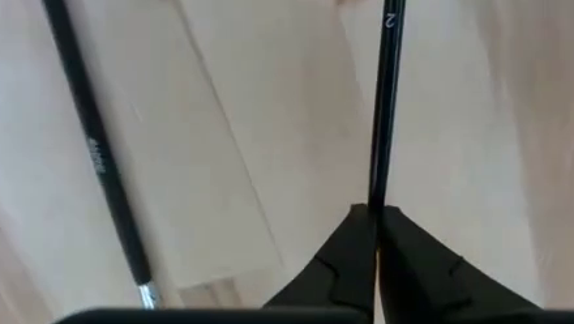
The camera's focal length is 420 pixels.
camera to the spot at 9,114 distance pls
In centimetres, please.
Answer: 15 centimetres.
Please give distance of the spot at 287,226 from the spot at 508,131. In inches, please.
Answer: 3 inches.
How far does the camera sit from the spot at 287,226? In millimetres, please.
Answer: 150 millimetres.
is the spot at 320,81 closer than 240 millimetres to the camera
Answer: Yes.
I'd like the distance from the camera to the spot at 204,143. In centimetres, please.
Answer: 14 centimetres.
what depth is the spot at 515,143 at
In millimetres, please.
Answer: 127 millimetres.
